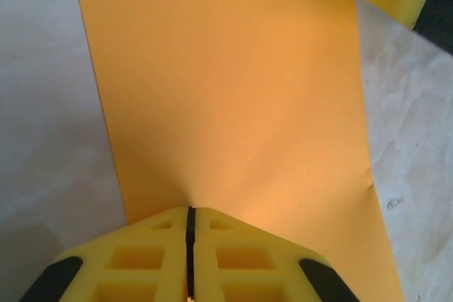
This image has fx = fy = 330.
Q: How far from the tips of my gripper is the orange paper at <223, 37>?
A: about 54 millimetres
